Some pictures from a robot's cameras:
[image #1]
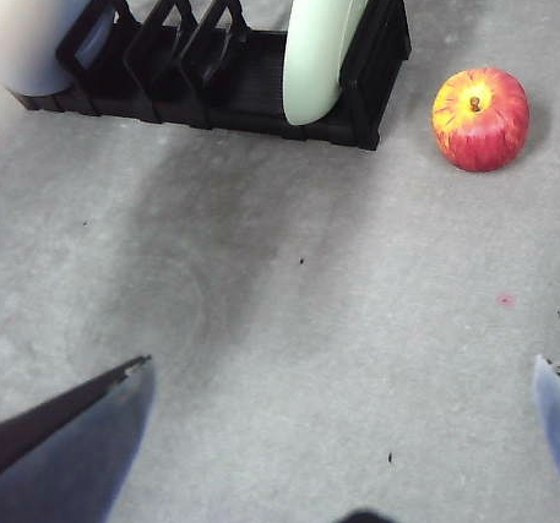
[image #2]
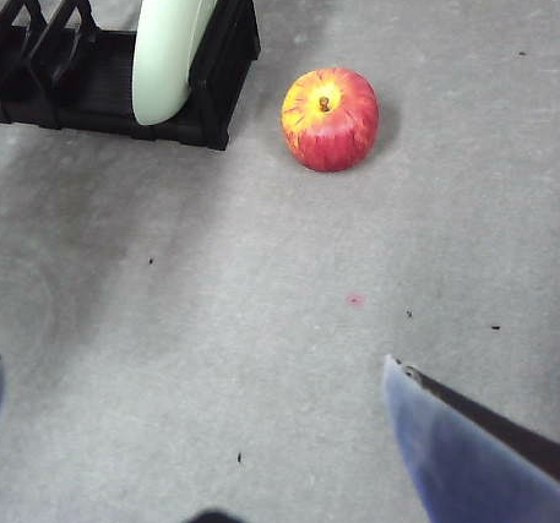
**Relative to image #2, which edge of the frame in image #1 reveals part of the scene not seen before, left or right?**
left

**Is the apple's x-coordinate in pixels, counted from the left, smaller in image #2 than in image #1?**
yes

